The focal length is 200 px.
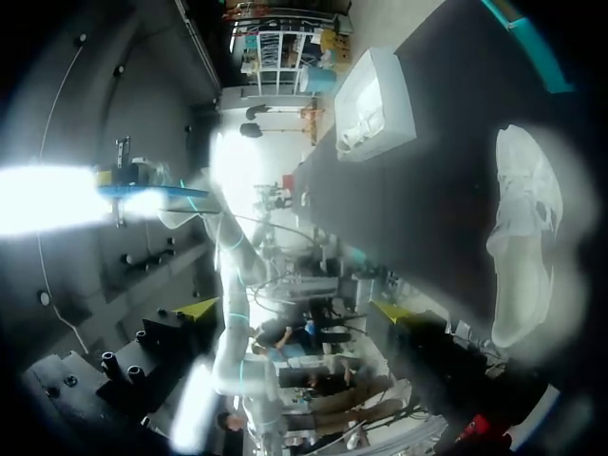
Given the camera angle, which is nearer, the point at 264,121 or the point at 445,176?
the point at 445,176

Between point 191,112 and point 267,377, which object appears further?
point 191,112

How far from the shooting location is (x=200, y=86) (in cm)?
348.1

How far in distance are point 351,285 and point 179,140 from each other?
14.591 feet

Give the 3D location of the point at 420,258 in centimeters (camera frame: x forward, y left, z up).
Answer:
(43.7, -31.3, -7.2)

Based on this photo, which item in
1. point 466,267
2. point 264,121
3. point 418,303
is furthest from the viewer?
point 264,121

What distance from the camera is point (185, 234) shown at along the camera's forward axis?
4113mm

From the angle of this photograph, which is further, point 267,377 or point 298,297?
point 298,297

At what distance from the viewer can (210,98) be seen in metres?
4.122

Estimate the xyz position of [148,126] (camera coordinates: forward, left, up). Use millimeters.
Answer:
(2429, 2587, 1808)

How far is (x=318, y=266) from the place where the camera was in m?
3.652

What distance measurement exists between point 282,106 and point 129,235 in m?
4.443

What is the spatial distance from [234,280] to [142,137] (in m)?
3.347

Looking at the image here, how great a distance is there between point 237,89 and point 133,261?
4782 mm

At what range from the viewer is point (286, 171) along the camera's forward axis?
4.728m

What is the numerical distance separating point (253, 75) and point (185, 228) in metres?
4.274

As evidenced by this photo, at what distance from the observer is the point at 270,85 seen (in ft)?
13.790

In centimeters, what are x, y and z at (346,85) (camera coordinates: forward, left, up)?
(57.3, -17.8, 52.9)

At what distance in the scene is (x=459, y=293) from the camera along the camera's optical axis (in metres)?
0.295

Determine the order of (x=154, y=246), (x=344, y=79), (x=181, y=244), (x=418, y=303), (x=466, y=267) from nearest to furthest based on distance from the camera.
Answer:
(x=466, y=267), (x=418, y=303), (x=344, y=79), (x=154, y=246), (x=181, y=244)

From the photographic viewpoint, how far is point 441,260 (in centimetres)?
36.0

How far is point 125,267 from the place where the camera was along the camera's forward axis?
212.6 centimetres

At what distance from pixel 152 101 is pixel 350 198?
150.53 inches
